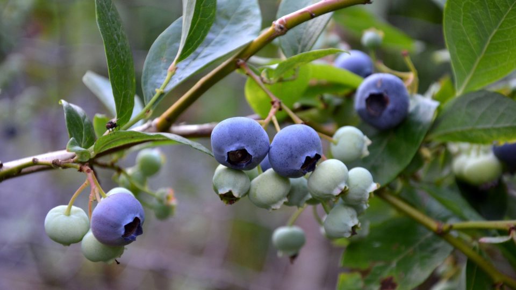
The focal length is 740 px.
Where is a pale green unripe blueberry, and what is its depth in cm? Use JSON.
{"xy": [66, 225], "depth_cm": 17.4}
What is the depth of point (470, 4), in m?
0.202
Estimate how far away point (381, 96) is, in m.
0.219
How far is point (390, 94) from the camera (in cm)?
21.8
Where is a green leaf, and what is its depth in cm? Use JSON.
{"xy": [141, 138], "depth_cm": 17.5}
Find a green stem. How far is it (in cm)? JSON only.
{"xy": [150, 102], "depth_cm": 18.8}
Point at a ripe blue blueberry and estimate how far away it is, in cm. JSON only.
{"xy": [239, 143], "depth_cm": 16.5}
